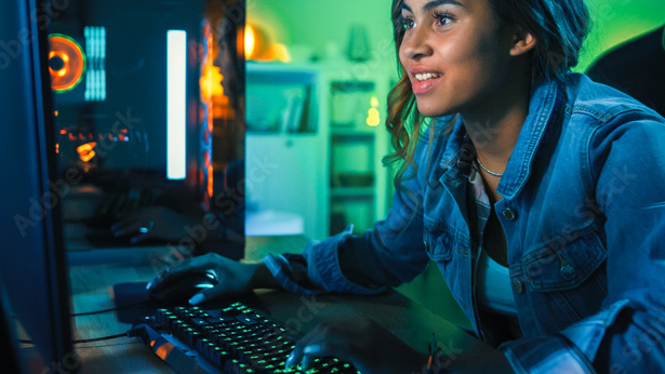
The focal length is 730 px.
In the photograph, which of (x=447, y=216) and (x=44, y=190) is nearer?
(x=44, y=190)

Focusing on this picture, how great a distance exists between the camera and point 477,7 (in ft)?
3.50

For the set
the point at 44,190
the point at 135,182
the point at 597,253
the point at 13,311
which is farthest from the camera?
the point at 135,182

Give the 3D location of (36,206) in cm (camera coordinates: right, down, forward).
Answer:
(-22, 1, 54)

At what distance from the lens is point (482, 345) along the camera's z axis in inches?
36.3

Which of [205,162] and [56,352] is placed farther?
[205,162]

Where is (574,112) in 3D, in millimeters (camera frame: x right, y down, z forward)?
(334, -103, 1022)

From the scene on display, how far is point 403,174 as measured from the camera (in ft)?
4.27

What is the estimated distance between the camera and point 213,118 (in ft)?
4.49

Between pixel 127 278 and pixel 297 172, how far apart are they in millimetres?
2636

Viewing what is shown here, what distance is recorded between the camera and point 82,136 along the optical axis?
132 centimetres

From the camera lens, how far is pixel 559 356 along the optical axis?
0.70m

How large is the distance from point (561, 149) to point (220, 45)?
663mm

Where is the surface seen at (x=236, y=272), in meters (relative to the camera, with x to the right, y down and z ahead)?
(-0.14, 0.13, 1.11)

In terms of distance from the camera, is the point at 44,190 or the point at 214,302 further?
the point at 214,302

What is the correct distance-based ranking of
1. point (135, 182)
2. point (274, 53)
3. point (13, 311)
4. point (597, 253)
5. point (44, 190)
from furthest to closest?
point (274, 53) > point (135, 182) > point (597, 253) > point (13, 311) > point (44, 190)

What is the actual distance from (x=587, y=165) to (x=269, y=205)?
298 centimetres

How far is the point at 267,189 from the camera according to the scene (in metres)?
3.87

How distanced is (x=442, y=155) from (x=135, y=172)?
56 cm

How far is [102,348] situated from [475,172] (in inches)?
24.4

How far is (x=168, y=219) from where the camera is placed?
1.39 meters

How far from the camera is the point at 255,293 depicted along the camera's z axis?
1151 millimetres

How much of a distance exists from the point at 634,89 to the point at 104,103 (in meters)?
0.92
